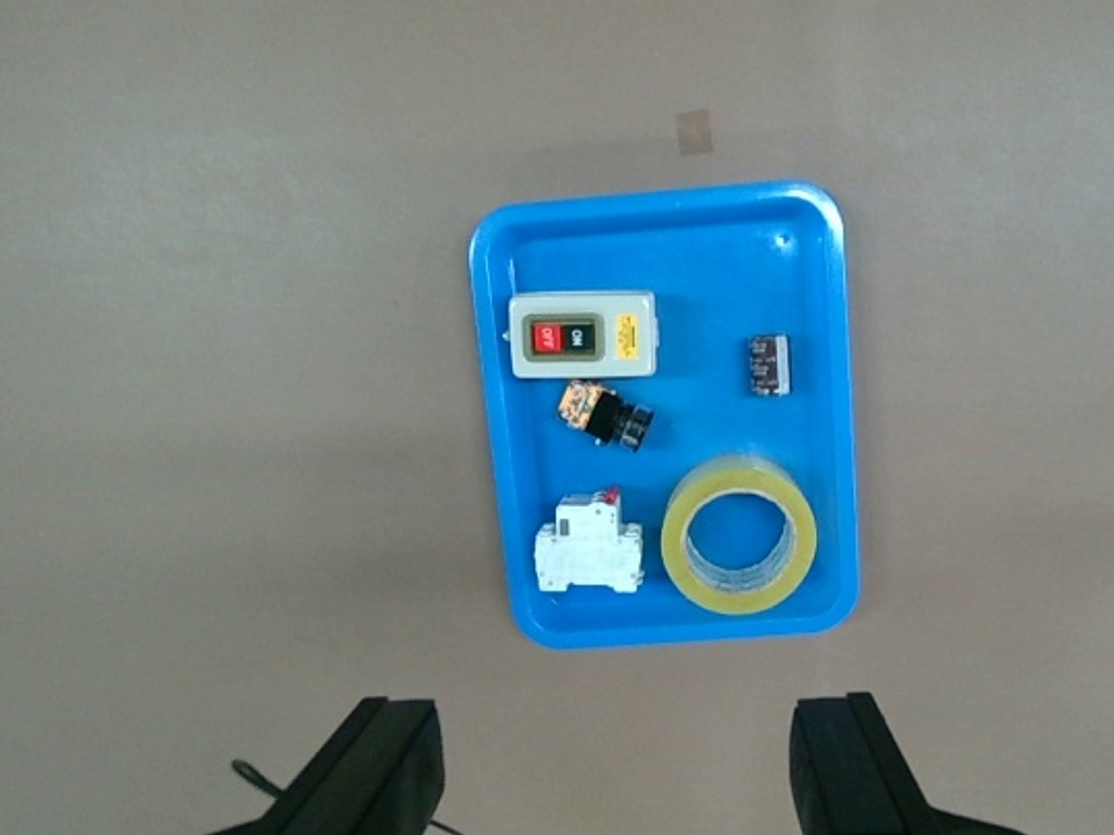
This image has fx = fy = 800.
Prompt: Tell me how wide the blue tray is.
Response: I'd estimate 10.3 inches.

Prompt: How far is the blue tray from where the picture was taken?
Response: The blue tray sits about 23.3 inches away.

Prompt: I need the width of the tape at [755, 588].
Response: 4.3 inches wide.

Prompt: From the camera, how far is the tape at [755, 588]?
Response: It's 23.3 inches away.

